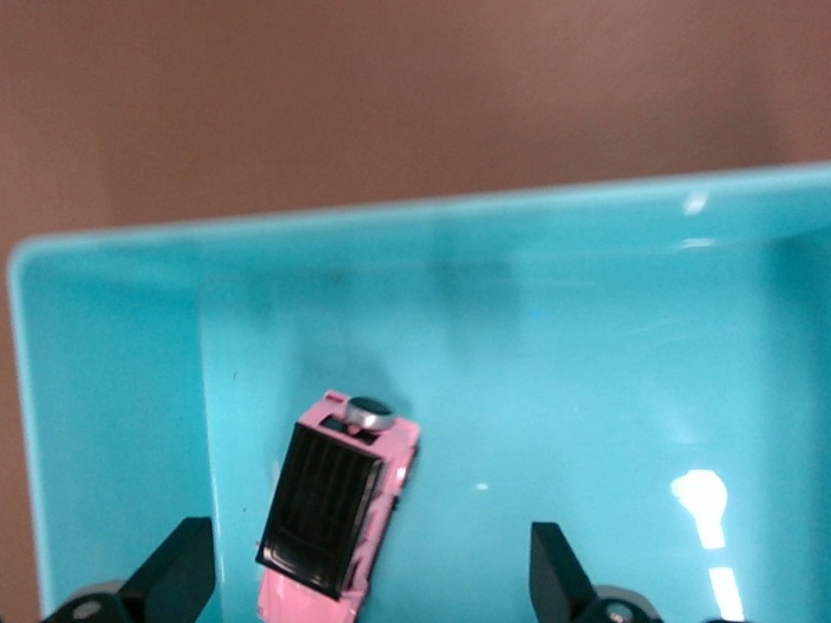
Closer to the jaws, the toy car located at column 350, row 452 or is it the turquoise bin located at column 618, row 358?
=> the toy car
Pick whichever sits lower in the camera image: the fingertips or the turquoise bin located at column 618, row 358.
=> the fingertips
